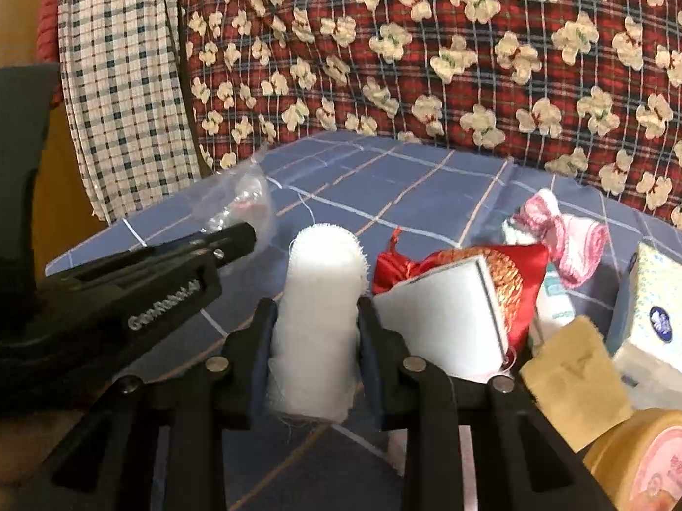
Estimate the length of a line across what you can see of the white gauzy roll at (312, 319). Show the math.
Actual span ≈ 2.8 cm
Edge pixels: (278, 315), (356, 326)
Span in pixels = √((356 − 278)² + (326 − 315)²) = 79 px
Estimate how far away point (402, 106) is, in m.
0.481
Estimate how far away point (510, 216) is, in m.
0.275
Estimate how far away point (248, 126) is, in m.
0.767
